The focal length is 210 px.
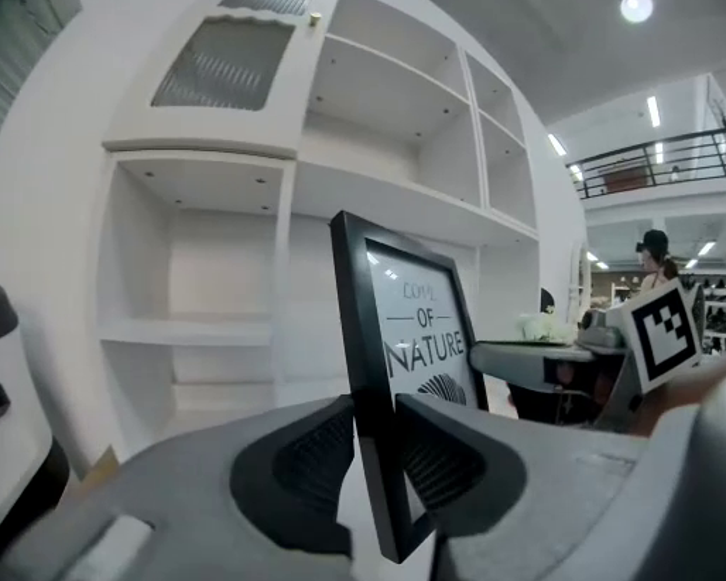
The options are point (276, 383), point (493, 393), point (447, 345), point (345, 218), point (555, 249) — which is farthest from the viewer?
point (555, 249)

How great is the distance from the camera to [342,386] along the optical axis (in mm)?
553

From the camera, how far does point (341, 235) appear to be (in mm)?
125

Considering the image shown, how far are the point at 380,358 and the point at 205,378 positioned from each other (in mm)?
536

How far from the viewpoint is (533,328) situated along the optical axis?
0.428 meters

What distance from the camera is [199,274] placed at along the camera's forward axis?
432 millimetres

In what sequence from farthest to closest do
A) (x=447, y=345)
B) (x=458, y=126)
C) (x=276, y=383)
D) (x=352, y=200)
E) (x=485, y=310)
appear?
(x=485, y=310), (x=458, y=126), (x=352, y=200), (x=276, y=383), (x=447, y=345)

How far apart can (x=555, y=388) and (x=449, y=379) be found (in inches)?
3.33

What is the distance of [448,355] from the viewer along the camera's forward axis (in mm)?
152

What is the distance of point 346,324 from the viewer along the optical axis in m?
0.118

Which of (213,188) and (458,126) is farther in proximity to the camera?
(458,126)

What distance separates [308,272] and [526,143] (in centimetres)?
82.7

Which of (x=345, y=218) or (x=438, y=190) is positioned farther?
(x=438, y=190)

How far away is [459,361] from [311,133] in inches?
25.40

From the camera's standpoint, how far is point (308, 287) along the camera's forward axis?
53.4 centimetres

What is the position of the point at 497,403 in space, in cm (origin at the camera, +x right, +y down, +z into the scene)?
(39.1, 33.4, 51.2)

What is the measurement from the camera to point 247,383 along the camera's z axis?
47.1 cm

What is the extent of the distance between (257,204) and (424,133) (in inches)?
21.29

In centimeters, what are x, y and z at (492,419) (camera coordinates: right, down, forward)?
(5.2, 5.3, 7.0)

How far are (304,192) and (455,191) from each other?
1.223 feet

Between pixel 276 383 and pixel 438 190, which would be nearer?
pixel 276 383

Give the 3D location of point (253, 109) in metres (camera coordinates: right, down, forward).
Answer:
(-0.159, -0.255, 0.233)

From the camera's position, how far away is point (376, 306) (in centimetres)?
12.3
